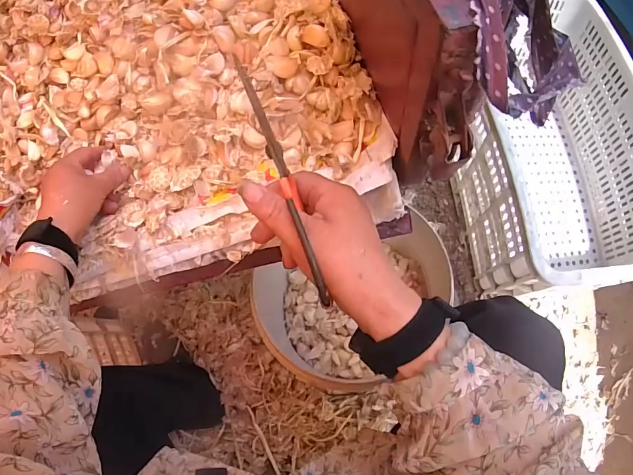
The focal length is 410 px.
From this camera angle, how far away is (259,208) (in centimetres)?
26.3

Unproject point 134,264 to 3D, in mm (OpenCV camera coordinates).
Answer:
(-176, 24, 372)

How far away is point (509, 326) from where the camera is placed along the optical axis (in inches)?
12.95

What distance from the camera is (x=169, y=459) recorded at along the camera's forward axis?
35.3 centimetres

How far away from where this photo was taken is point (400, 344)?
25.1 cm

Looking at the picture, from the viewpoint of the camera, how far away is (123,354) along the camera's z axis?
67.6 centimetres

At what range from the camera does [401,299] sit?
0.832 ft

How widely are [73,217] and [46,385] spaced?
0.153m

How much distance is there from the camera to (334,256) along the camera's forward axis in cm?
25.2

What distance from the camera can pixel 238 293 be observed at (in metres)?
0.717

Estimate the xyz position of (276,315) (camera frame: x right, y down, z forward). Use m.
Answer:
(-0.067, 0.133, 0.687)

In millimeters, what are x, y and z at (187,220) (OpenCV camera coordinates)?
(-120, -18, 371)

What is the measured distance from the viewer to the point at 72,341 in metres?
0.256

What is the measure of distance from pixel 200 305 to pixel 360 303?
515 mm
